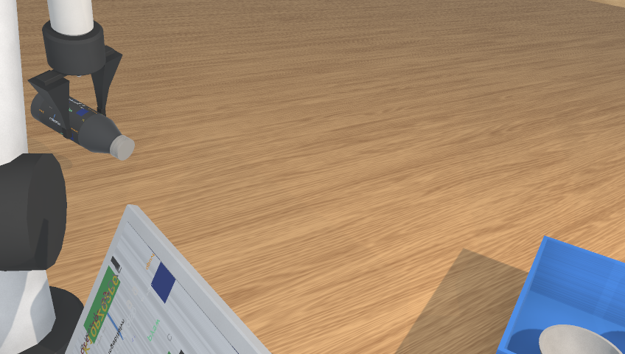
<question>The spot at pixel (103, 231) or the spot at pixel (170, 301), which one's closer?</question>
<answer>The spot at pixel (170, 301)</answer>
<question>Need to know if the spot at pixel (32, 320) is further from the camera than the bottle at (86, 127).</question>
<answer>No</answer>
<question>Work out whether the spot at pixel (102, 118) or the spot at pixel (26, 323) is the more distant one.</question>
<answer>The spot at pixel (102, 118)</answer>
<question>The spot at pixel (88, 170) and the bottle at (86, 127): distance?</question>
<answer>About 137 millimeters</answer>
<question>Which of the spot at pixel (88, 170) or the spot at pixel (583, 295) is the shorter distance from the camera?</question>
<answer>The spot at pixel (583, 295)</answer>
